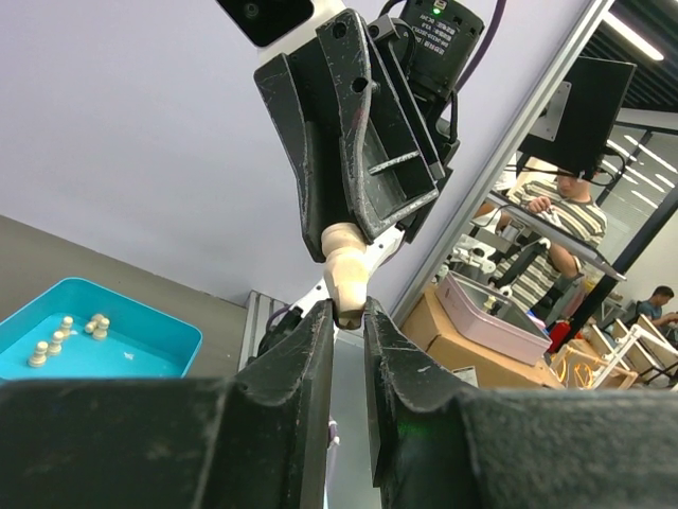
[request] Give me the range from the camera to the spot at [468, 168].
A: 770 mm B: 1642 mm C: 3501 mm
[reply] A
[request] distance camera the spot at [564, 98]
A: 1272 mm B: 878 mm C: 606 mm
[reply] B
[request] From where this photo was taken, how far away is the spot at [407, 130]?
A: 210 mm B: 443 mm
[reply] A
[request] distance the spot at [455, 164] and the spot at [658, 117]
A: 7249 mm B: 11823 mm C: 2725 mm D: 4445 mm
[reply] D
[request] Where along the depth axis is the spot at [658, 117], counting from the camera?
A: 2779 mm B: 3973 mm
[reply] B
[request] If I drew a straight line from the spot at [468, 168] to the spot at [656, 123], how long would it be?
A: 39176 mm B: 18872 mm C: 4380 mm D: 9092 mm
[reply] C
